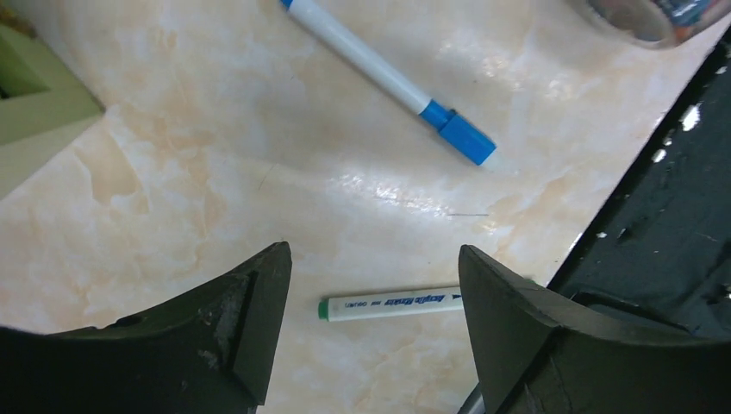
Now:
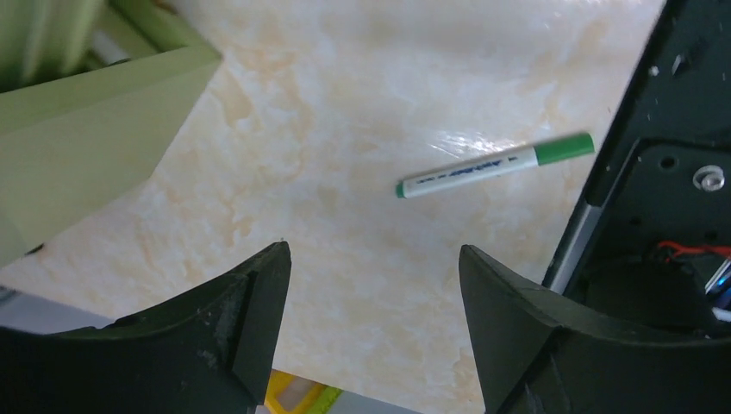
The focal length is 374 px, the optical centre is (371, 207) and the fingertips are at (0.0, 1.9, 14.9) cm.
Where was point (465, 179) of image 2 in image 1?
[400, 311]
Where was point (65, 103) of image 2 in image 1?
out of view
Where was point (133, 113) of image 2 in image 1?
out of view
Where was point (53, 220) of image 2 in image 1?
out of view
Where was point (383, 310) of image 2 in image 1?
out of view
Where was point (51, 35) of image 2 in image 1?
out of view
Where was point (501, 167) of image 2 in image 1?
[442, 304]
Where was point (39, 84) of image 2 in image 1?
out of view
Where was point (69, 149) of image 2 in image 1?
out of view
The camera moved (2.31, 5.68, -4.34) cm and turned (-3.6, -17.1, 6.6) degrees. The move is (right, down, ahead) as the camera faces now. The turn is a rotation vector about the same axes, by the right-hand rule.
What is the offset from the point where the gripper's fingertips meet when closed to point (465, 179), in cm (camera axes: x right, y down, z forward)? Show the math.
Same point in image 1: (400, 311)
Lens distortion: small
Corrected for the turn = (400, 311) rotated by (3.6, 17.1, -6.6) degrees = (529, 282)
Disparity in y = 282 - 179 = 103 px
Pixels from centre = 282 - 207 = 75 px
Depth = (focal length · move down - pixels from centre · move ahead) / disparity = (374 · 5.68 - 75 · (-4.34)) / 103 = (2124.32 - (-325.5)) / 103 = 2449.82 / 103 = 23.8 cm
Right of the camera = (x - centre x) · depth / focal length = (465 - 371) · 23.8 / 374 = 6.0 cm
Down from the camera = (y - centre y) · depth / focal length = (179 - 207) · 23.8 / 374 = -1.8 cm
Offset = (right, down, depth) - fingertips = (6.0, -1.8, 23.8) - (0.0, 1.9, 14.9) = (6.0, -3.7, 8.9) cm
Would the fingertips close on that exact spot? no
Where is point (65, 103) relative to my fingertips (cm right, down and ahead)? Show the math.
Same point in image 1: out of view, so can't triangulate
Depth by eye ≈ 15.8 cm
Right of the camera ≈ -13.2 cm
Down from the camera ≈ -4.5 cm
Offset = (right, down, depth) - fingertips = (-13.2, -4.5, 15.8) - (0.0, 1.9, 14.9) = (-13.2, -6.4, 0.9) cm
Would the fingertips close on that exact spot? no
